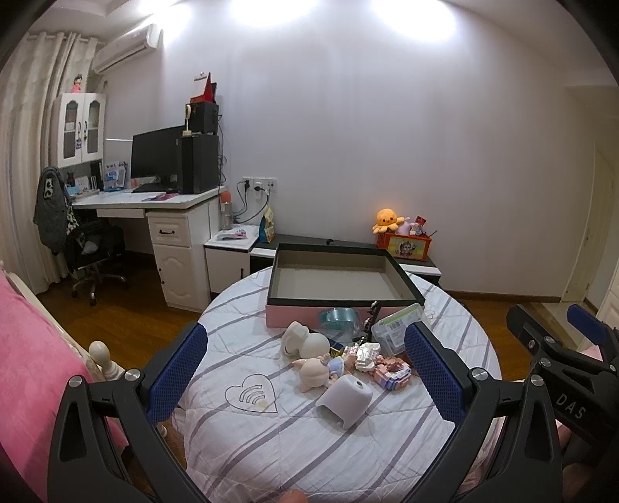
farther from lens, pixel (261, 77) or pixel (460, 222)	pixel (460, 222)
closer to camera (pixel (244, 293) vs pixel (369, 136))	pixel (244, 293)
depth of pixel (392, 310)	1.3 ft
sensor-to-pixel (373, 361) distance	1.0 ft
